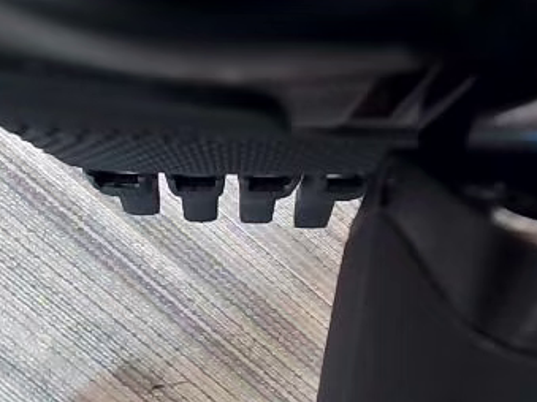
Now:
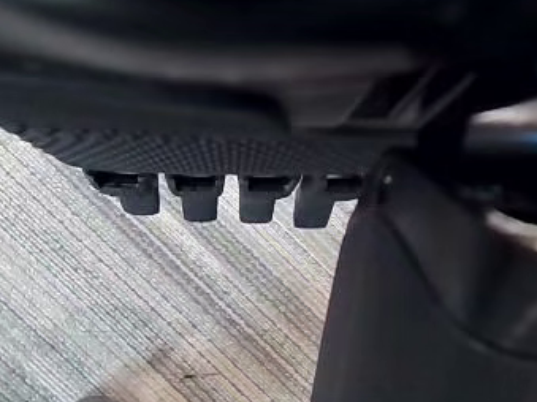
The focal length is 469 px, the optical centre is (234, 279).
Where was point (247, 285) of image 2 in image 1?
[212, 291]
